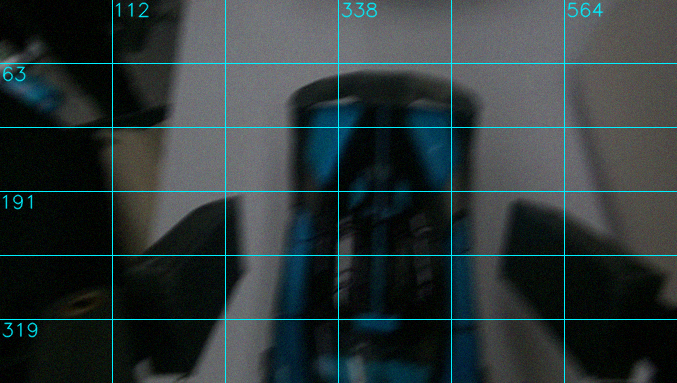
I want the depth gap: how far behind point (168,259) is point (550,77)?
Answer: 10.0 cm
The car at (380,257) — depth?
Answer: 10.5 cm
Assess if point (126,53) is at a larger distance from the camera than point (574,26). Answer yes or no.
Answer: Yes
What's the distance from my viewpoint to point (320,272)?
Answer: 10.8 cm
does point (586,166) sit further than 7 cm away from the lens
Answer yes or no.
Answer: Yes
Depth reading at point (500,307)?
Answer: 12.8 cm
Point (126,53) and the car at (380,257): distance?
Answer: 127.2 cm
